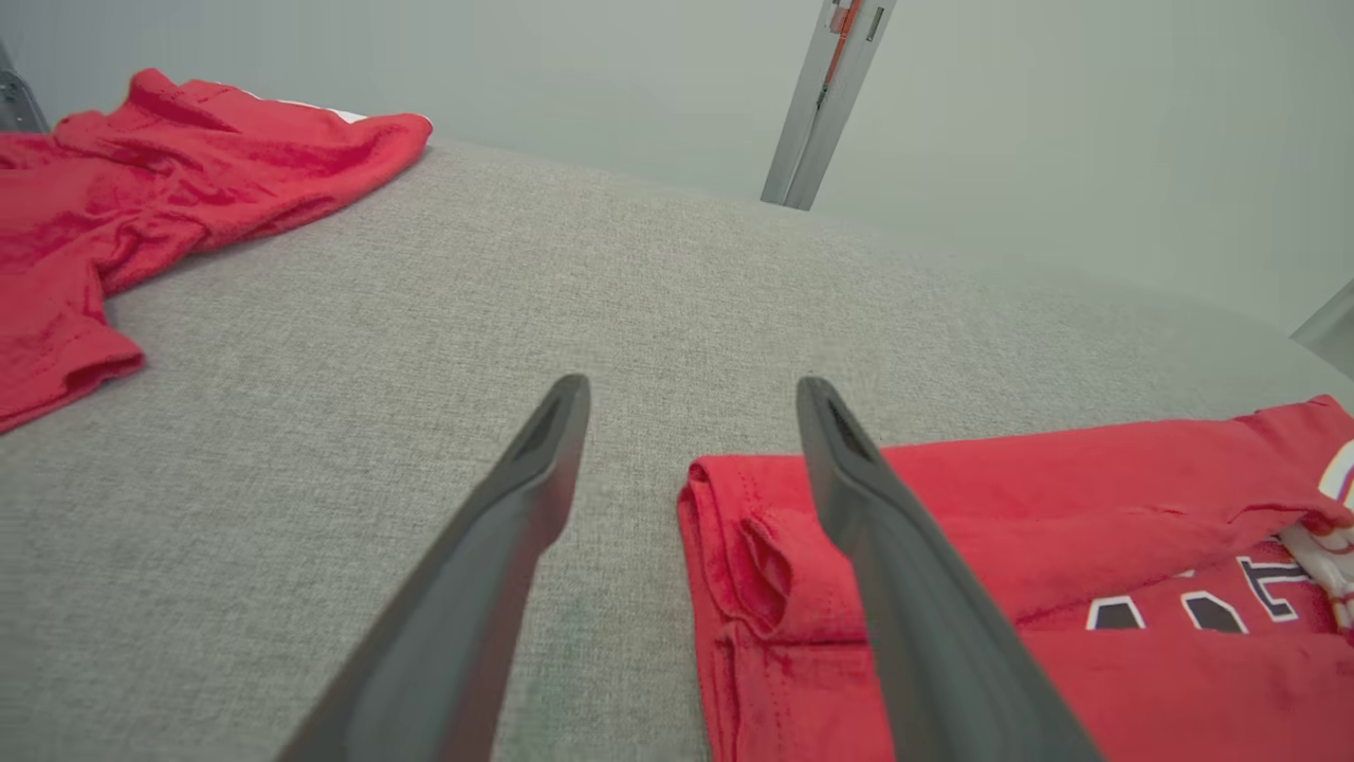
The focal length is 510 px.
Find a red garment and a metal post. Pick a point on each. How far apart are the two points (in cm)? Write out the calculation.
Red garment: at (160, 179), depth: about 22.4 cm
Metal post: at (826, 105), depth: about 64.0 cm
Difference in the image plane: about 48.8 cm
Depth difference = 64.0 - 22.4 = 41.6 cm
Straight-line distance = sqrt(difference in the image plane^2 + depth difference^2) = sqrt(48.8^2 + 41.6^2) = 64.1 cm
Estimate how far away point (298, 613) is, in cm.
13.3
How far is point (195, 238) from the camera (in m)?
0.212
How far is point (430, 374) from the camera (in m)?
0.197
